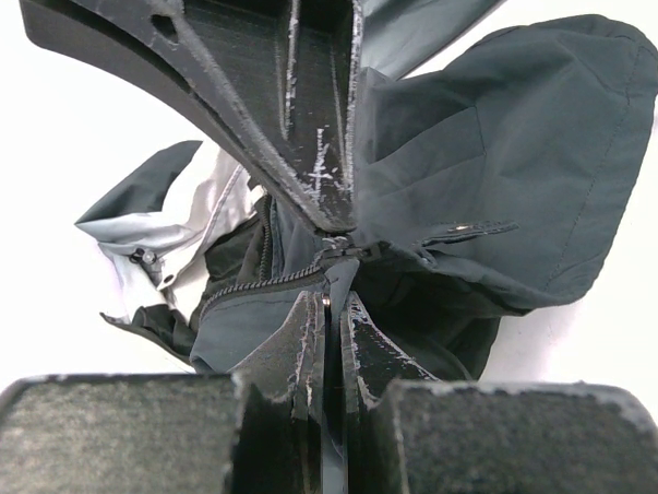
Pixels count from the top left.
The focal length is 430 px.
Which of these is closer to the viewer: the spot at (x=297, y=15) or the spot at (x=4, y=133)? spot at (x=297, y=15)
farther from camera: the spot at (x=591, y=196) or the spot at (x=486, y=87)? spot at (x=486, y=87)
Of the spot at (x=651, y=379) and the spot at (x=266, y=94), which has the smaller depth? spot at (x=266, y=94)
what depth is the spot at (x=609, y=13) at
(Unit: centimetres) 30.5
